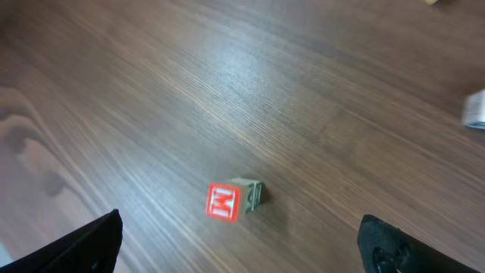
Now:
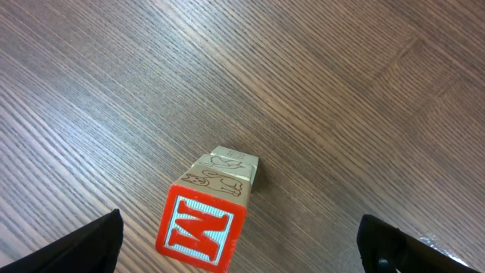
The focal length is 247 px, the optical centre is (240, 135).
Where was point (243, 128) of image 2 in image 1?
[249, 168]
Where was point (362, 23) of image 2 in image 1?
[307, 104]
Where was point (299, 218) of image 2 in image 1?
[288, 222]
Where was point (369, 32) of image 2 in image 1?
[312, 109]
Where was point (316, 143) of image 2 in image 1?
[292, 174]
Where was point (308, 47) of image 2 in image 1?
[280, 120]
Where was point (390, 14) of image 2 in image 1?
[322, 98]
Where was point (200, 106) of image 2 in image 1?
[225, 158]
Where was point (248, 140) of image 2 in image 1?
[252, 175]
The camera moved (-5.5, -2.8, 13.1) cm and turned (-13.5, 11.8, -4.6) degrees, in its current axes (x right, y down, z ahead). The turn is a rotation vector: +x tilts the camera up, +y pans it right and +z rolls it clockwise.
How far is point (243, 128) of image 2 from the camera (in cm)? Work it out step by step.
Same point in image 1: (249, 168)
Lens distortion: small
Without the rotation = (249, 168) rotated by (13.5, -11.8, 4.6) degrees = (197, 108)
Parallax in x = 197 − 243 = -46 px
Pixels from centre = 197 − 240 = -43 px
Depth = (focal length × move right − pixels from centre × move ahead) ÷ parallax = (247 × (-5.5) − (-43) × 13.1) ÷ (-46) = (-1358.5 − (-563.3)) ÷ (-46) = -795.2 ÷ (-46) = 17.3 cm
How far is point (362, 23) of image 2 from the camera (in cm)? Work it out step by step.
Same point in image 1: (307, 104)
Lens distortion: small
Without the rotation = (307, 104) rotated by (13.5, -11.8, 4.6) degrees = (261, 48)
Parallax in x = 261 − 362 = -101 px
Pixels from centre = 261 − 240 = 21 px
Depth = (focal length × move right − pixels from centre × move ahead) ÷ parallax = (247 × (-5.5) − 21 × 13.1) ÷ (-101) = (-1358.5 − 275.1) ÷ (-101) = -1633.6 ÷ (-101) = 16.2 cm
